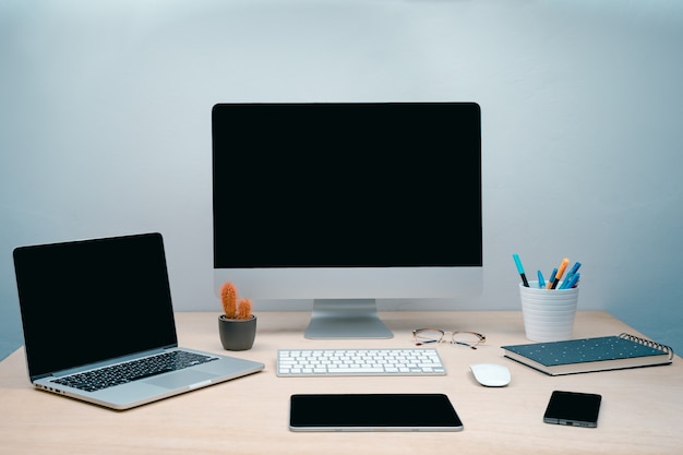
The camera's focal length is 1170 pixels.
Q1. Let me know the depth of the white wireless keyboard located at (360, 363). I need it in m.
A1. It's 2.04m away.

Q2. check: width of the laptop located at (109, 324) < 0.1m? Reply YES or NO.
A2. NO

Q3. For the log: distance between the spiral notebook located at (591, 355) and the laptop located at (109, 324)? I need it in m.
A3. I'd say 0.86m.

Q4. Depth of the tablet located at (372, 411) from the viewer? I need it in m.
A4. It's about 1.82m away.

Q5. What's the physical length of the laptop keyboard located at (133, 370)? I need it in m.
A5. That's around 0.28m.

